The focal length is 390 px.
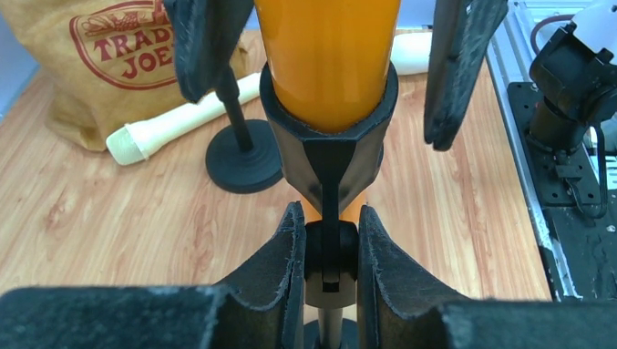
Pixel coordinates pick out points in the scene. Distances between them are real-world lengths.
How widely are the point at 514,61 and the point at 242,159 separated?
1.410ft

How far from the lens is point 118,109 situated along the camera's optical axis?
1.621ft

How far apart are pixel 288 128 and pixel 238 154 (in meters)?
0.395

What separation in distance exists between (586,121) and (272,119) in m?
0.406

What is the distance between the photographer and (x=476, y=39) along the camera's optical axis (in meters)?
0.083

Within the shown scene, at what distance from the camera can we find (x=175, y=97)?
1.727 ft

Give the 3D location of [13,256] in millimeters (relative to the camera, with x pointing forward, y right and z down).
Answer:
(461, -326, 91)

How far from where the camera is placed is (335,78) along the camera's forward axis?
94 mm

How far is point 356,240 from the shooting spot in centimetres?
12.9

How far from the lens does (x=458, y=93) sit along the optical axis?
8.5 centimetres

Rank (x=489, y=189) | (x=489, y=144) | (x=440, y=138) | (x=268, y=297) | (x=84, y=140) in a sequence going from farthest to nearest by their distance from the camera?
(x=84, y=140) > (x=489, y=144) > (x=489, y=189) > (x=440, y=138) > (x=268, y=297)

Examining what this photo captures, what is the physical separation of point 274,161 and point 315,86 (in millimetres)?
393

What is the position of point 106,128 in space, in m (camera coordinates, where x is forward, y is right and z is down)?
(0.501, -0.248, -0.056)

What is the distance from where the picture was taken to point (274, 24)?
3.41 inches

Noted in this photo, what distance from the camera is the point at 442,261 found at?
0.408 m

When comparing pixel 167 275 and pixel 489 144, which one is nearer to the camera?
pixel 167 275

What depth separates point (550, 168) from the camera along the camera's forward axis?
448 millimetres

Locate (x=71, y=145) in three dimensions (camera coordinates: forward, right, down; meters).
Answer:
(0.550, -0.317, -0.039)

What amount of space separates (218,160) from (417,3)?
1.490 feet

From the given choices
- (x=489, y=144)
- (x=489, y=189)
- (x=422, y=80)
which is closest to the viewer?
(x=489, y=189)

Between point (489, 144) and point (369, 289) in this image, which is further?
point (489, 144)

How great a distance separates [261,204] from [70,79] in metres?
0.258

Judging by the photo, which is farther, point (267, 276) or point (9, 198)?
point (9, 198)
